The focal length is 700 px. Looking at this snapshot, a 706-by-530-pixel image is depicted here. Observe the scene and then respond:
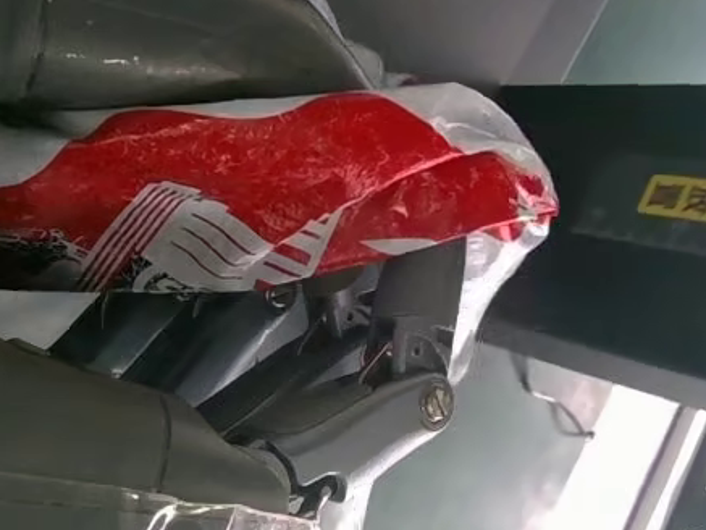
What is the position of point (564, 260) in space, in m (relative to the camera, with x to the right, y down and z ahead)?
(0.096, -0.002, 0.309)

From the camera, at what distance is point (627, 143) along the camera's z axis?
32.5 centimetres

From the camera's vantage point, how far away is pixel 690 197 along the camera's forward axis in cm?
28.7

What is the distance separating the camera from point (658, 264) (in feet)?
0.914

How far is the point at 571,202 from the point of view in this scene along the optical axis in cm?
32.5

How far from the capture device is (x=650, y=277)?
0.278 m

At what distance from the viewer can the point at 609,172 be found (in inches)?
12.70

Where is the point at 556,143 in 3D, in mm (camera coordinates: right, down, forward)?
(106, -63, 354)

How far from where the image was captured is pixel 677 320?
0.260m

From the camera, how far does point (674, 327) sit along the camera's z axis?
26.0 cm

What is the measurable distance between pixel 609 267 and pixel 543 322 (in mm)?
37

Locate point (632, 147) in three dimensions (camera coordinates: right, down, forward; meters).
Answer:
(0.133, -0.056, 0.322)

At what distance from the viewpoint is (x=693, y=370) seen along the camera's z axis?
0.806 ft
